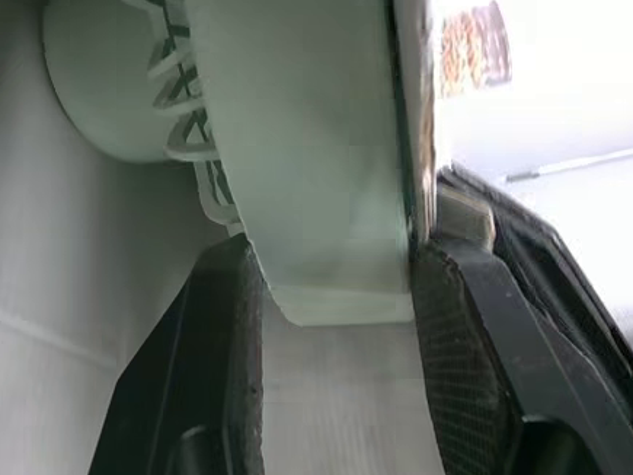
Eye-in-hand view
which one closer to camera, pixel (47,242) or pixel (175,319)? Pixel (175,319).
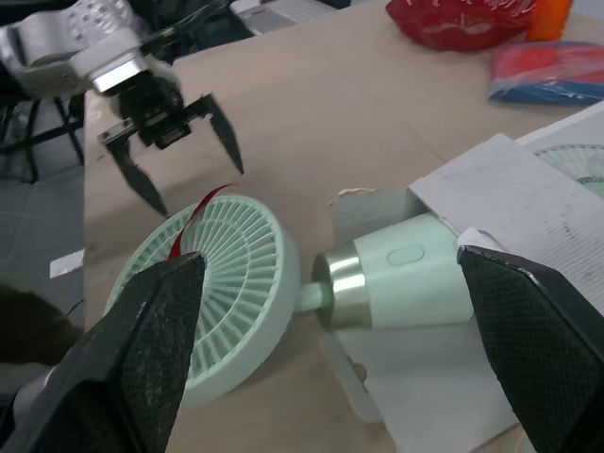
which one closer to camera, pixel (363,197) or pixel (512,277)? Pixel (512,277).
